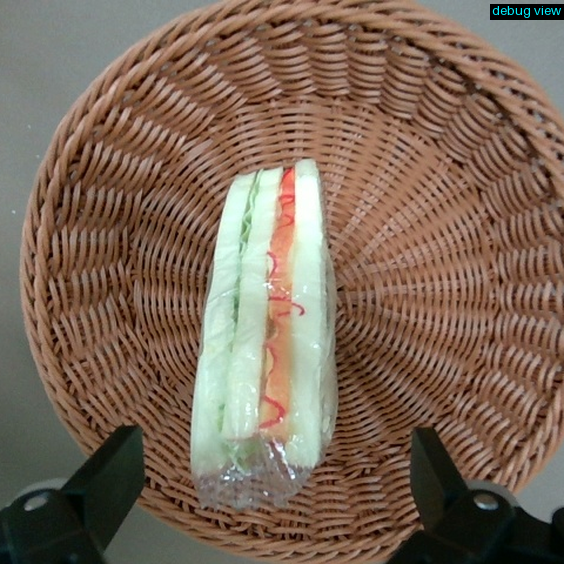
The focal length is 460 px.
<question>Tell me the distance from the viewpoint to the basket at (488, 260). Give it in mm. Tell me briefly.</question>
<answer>Estimated at 256 millimeters.</answer>
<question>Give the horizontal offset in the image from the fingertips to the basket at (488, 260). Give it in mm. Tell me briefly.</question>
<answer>110 millimeters to the right, approximately.</answer>
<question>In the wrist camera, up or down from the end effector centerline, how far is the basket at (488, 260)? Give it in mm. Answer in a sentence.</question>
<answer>Offset is 52 millimeters up.</answer>
